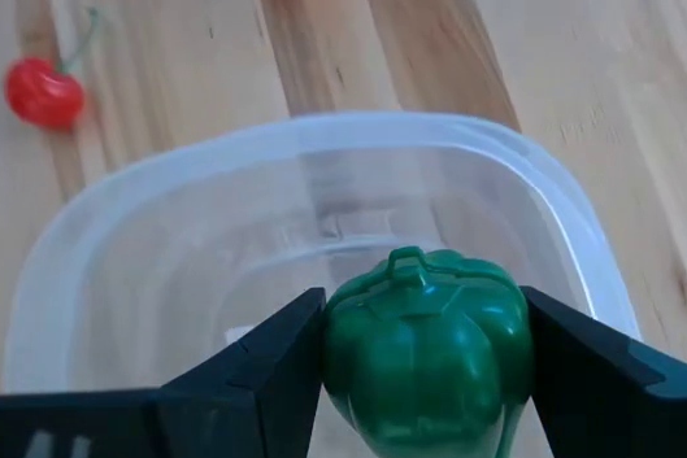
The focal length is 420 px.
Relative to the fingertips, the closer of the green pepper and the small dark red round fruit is the green pepper.
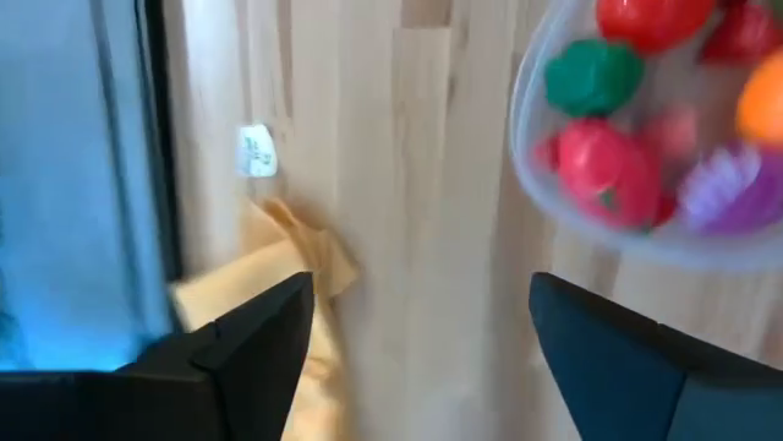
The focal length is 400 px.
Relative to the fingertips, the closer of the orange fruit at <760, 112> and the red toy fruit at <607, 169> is the red toy fruit.
